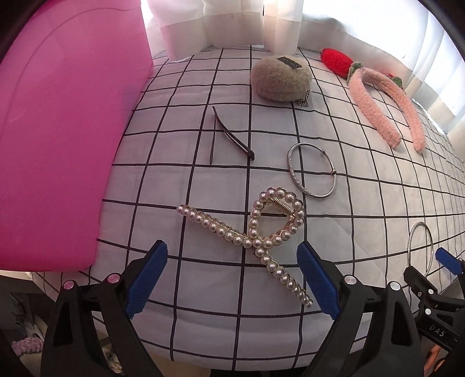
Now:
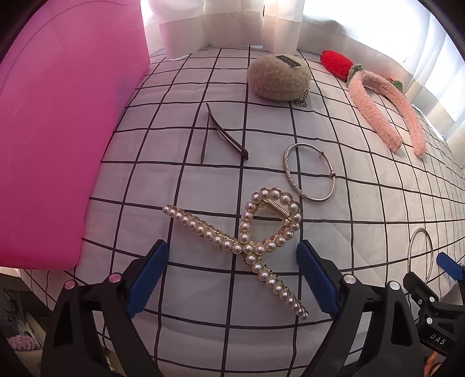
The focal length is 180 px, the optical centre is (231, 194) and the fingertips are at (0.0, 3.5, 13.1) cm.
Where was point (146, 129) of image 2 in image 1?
[155, 132]
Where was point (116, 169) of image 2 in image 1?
[128, 171]
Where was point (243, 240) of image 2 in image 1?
[253, 235]
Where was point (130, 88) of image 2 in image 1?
[136, 91]
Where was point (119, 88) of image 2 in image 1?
[124, 91]
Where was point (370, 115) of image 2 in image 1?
[370, 112]
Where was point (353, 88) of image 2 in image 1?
[353, 86]
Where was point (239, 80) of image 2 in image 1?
[243, 82]
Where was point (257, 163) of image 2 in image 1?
[262, 163]
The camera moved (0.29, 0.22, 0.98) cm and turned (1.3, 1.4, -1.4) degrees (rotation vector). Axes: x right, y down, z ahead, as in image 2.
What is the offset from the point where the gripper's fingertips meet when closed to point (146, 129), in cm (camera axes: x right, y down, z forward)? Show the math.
Match in image 1: (155, 132)
Lens distortion: too large to triangulate
Depth ≈ 15.4 cm
Right of the camera ≈ -8.4 cm
Down from the camera ≈ -6.4 cm
From the fingertips = (right, down, depth) - fingertips = (-8.4, -6.4, 15.4) - (0.0, 3.5, 13.1) = (-8.4, -9.9, 2.3) cm
Is that point where the fingertips would close? no
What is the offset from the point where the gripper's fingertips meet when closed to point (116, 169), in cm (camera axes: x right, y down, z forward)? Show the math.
Match in image 1: (128, 171)
Lens distortion: too large to triangulate
Depth ≈ 13.8 cm
Right of the camera ≈ -10.5 cm
Down from the camera ≈ -2.3 cm
From the fingertips = (right, down, depth) - fingertips = (-10.5, -2.3, 13.8) - (0.0, 3.5, 13.1) = (-10.5, -5.8, 0.7) cm
Is that point where the fingertips would close? no
